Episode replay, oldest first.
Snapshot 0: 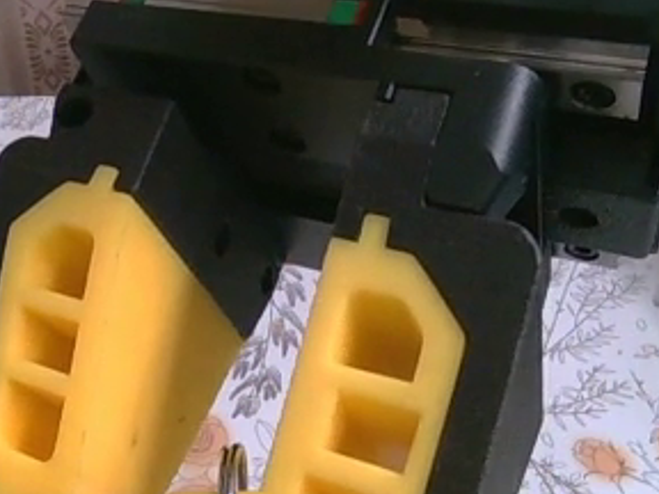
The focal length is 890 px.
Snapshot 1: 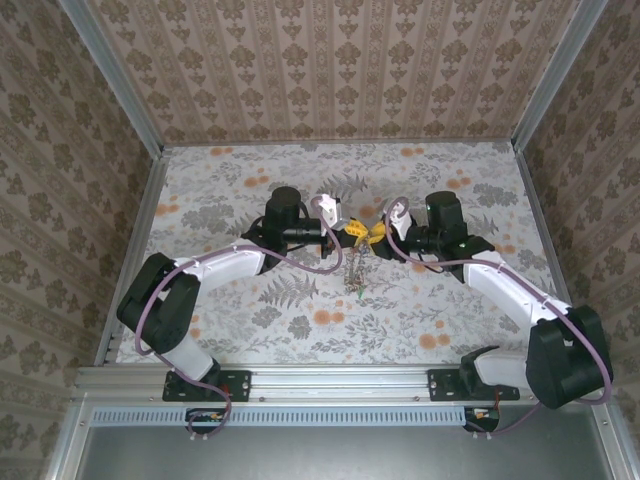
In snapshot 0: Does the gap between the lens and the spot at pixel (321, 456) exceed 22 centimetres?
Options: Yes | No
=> No
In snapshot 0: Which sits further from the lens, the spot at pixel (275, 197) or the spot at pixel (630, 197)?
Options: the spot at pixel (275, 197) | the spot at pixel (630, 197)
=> the spot at pixel (275, 197)
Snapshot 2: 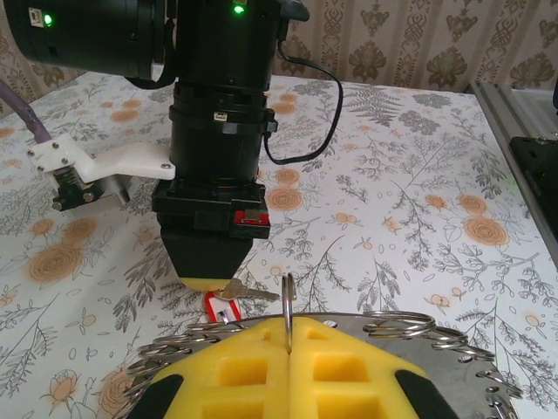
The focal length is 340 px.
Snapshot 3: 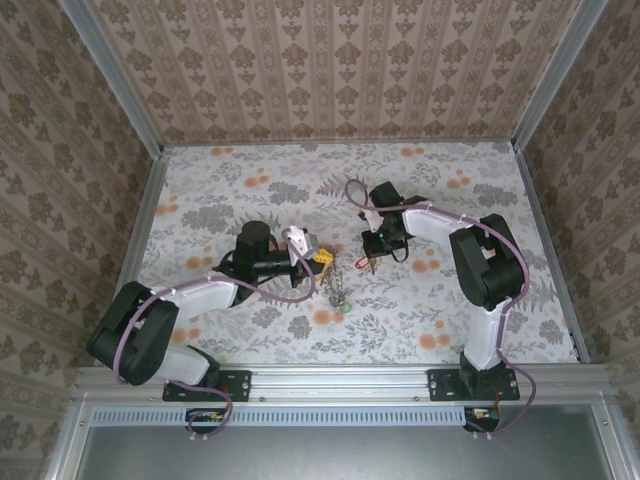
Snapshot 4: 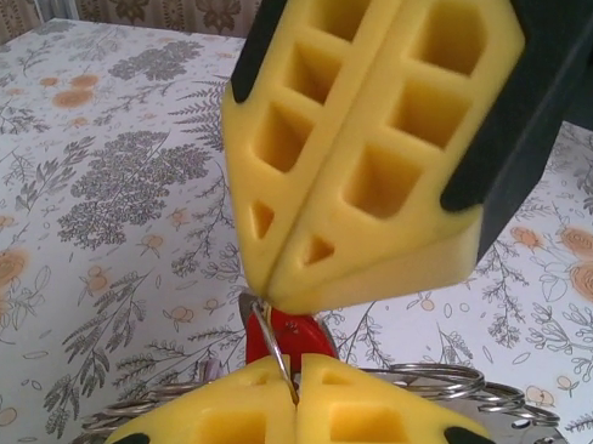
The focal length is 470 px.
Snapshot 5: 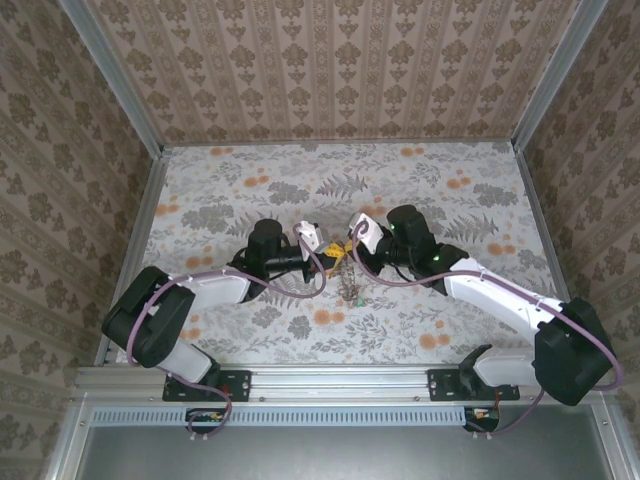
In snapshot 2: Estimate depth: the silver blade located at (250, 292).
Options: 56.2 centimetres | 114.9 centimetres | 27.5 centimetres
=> 27.5 centimetres
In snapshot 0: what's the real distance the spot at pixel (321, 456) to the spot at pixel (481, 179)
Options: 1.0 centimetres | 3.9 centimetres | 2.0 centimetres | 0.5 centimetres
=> 3.9 centimetres
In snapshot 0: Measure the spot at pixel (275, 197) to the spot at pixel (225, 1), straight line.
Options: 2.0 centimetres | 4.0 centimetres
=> 4.0 centimetres
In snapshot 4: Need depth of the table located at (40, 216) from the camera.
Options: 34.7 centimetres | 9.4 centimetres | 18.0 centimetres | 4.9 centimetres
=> 34.7 centimetres
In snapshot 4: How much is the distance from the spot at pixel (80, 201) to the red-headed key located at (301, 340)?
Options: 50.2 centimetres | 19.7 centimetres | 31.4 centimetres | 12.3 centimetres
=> 31.4 centimetres
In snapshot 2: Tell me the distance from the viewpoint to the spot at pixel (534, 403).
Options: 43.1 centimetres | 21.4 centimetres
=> 21.4 centimetres
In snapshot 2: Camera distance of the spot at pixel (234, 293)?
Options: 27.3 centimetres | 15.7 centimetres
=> 27.3 centimetres
